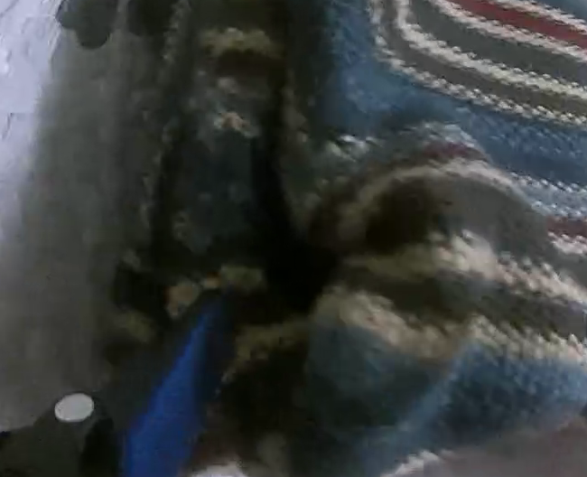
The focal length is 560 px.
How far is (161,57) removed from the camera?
199mm

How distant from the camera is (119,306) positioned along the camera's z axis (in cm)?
16.4

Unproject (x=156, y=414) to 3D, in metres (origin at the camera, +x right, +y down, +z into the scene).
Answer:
(-0.023, 0.029, 0.086)

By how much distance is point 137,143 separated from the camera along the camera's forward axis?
0.186 meters

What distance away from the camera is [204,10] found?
201mm

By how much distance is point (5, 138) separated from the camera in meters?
0.149

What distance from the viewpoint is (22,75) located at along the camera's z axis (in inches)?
6.19

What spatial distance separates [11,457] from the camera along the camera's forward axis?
0.074 m

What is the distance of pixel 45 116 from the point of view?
0.162 meters

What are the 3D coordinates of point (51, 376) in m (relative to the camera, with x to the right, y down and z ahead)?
(-0.071, 0.041, 0.146)

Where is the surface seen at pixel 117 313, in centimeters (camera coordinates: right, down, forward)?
(-5.4, 2.4, 16.3)

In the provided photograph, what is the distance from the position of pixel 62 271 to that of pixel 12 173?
0.032m

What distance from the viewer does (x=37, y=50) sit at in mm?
163

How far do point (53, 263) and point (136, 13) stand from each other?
103mm
